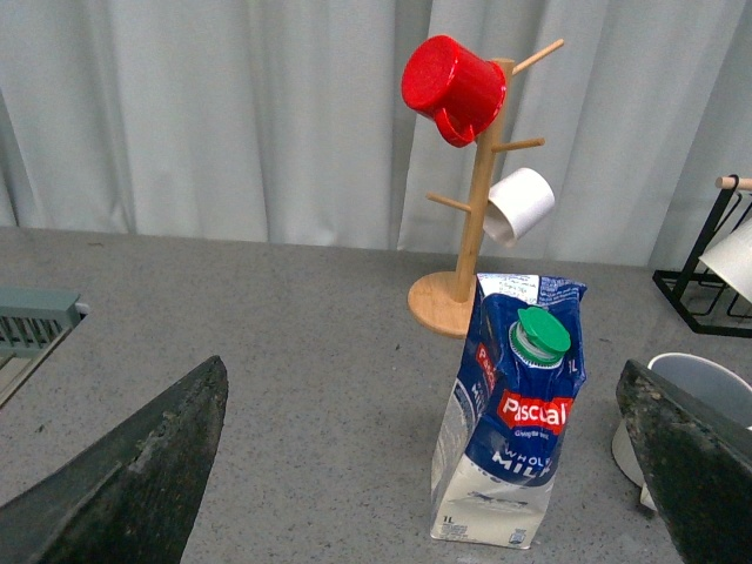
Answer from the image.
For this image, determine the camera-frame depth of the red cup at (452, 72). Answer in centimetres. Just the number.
38.2
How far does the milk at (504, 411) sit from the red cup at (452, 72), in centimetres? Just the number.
27.7
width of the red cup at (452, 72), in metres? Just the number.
0.093
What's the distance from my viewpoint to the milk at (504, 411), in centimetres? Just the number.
25.1
